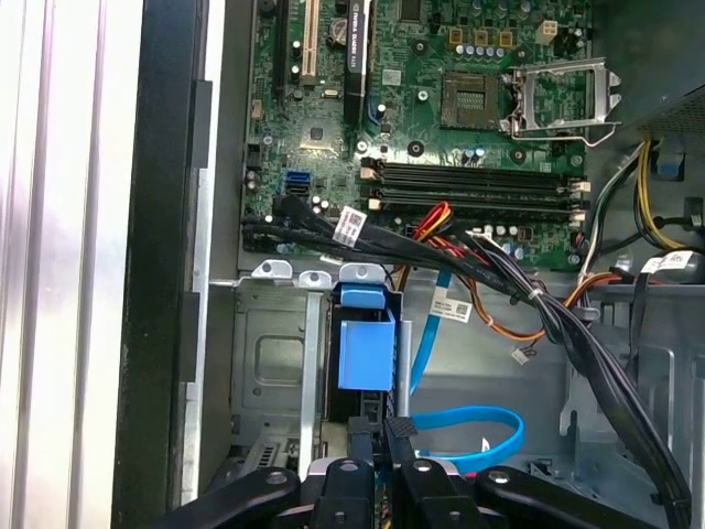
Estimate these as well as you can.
### how much behind the spot at (127,479) is the spot at (501,22)
0.172 metres

### Depth comparison between the spot at (625,428) and the spot at (93,280): which is farther?
the spot at (93,280)

### What distance separates the spot at (655,177) from the camera?
0.330 metres

### I'd like the distance from the camera to the spot at (629,363).
0.250 metres

### The spot at (160,305) and the spot at (501,22): distance?
0.312 metres

### What is the Euclidean distance between the spot at (93,280) and the spot at (655,177)?
0.430 metres

### i need the depth for the spot at (160,305)
0.149 metres

### Taking depth into account, what's the distance between the spot at (629,363) and the spot at (127,479)?
0.259 metres

